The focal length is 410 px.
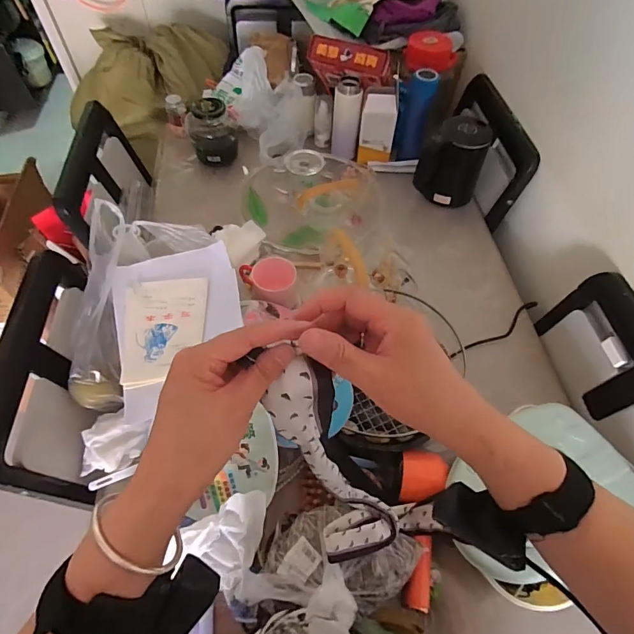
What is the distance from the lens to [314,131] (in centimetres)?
114.1

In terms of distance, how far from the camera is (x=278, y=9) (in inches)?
55.64

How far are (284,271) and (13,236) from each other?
27.98 inches

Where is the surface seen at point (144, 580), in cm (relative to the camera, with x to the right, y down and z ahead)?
(-10.9, 16.6, 25.9)

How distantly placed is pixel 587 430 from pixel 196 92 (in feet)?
4.415

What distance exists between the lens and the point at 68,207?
30.76 inches

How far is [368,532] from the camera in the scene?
526 millimetres

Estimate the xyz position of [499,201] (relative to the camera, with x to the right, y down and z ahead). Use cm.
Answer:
(43.1, -27.2, 97.2)

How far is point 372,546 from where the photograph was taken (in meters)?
0.527

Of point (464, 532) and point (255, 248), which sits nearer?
point (464, 532)

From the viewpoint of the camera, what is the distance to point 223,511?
1.809ft

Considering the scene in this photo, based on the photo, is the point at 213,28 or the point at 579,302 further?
the point at 213,28

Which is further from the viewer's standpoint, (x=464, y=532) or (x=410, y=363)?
(x=464, y=532)

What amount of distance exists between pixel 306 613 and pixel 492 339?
0.560 metres

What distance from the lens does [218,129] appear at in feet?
3.462

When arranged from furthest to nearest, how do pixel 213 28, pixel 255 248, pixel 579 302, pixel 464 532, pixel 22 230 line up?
pixel 213 28 → pixel 22 230 → pixel 255 248 → pixel 579 302 → pixel 464 532

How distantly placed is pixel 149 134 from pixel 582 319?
134.0 cm

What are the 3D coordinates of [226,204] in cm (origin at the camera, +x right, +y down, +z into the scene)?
(-25.0, -31.2, 114.0)

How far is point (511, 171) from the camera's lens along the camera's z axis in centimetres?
93.3

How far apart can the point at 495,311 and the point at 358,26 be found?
0.867 m

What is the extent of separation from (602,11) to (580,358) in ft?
2.043

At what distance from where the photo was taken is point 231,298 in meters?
0.685

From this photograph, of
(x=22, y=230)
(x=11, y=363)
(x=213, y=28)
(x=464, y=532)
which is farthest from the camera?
(x=213, y=28)
